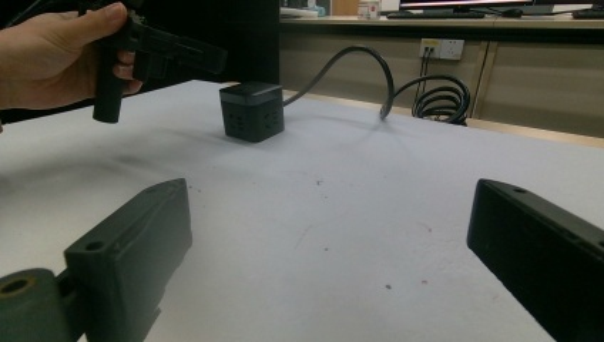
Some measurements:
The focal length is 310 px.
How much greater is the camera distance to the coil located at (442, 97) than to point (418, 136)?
9.4 cm.
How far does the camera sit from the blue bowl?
I don't see the blue bowl anywhere in the frame.
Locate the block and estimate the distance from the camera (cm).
(251, 110), 34.9 cm
